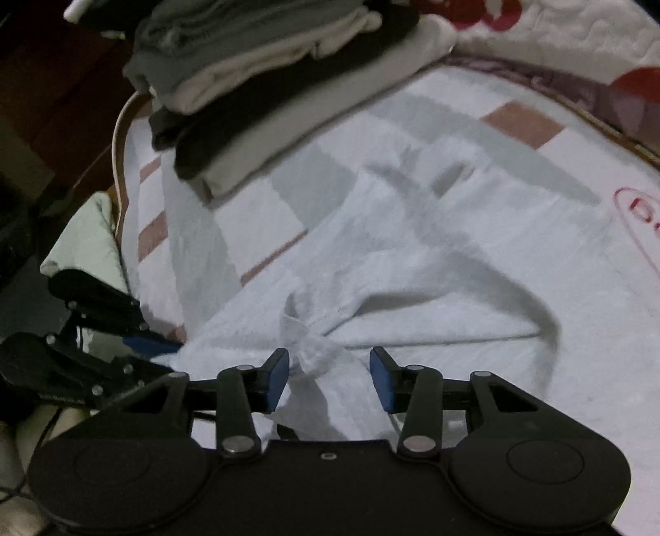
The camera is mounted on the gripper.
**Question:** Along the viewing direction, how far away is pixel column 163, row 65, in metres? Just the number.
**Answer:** 0.180

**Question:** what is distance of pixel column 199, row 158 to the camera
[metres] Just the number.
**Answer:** 0.265

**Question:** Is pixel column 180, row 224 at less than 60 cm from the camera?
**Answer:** Yes

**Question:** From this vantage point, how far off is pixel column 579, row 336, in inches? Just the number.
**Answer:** 4.7

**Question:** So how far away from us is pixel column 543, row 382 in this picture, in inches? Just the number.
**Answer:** 4.7

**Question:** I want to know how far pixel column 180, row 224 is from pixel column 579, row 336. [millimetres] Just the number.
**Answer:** 375

